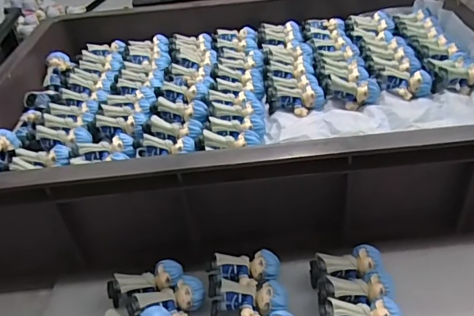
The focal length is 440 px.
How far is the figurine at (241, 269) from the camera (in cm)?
39.1
